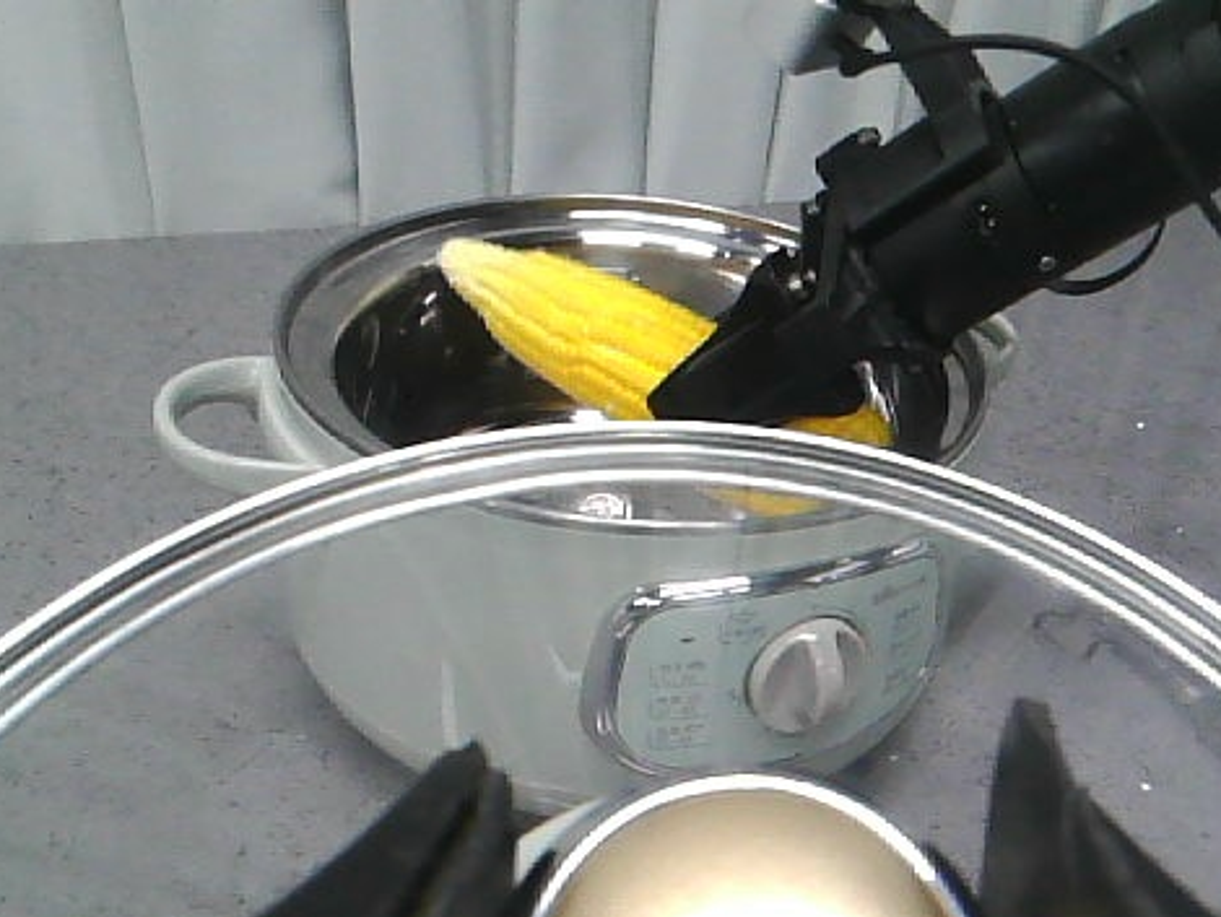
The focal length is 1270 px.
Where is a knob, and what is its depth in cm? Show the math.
Position in the image: (806, 674)
Endpoints: (748, 704), (867, 644)
Size in pixels = √((867 - 748)² + (704 - 644)²) = 133 px
Real size ≈ 4.0 cm
Depth = focal length × real size / size in pixels = 1270 × 4.0 / 133 = 38.2 cm
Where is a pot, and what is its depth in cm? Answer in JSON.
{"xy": [713, 624], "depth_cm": 35.5}
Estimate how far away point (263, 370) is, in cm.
40.7
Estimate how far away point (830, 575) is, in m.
0.366
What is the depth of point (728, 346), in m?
0.401
